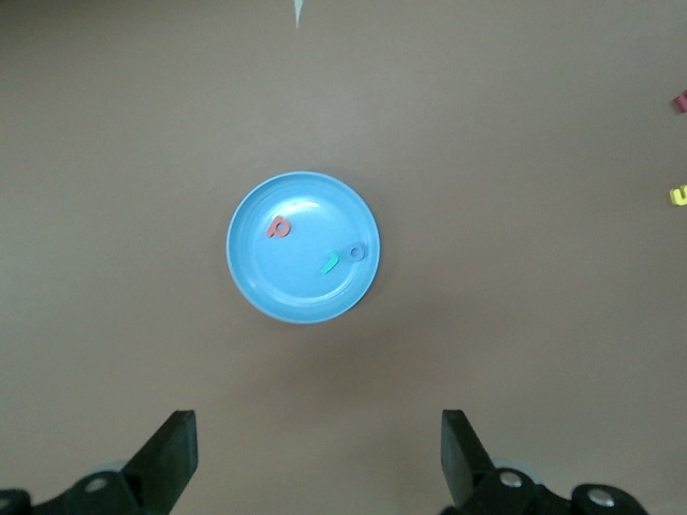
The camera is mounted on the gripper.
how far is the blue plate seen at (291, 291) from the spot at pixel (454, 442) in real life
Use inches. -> 18 in
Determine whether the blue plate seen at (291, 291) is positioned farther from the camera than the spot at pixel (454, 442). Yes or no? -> Yes
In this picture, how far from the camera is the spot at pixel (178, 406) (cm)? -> 59 cm
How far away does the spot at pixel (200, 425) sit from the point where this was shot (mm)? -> 597 mm
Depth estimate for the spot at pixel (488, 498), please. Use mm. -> 97 mm
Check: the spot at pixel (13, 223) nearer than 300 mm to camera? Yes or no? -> No
